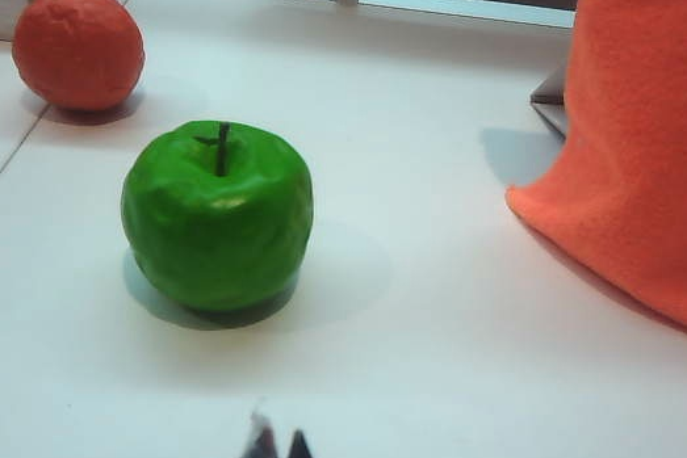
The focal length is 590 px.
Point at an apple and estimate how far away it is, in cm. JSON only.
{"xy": [217, 219], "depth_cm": 22.3}
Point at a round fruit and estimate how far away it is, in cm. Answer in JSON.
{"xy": [78, 49], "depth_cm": 34.1}
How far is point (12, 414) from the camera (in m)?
0.22
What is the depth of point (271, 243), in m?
0.24
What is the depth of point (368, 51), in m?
0.52
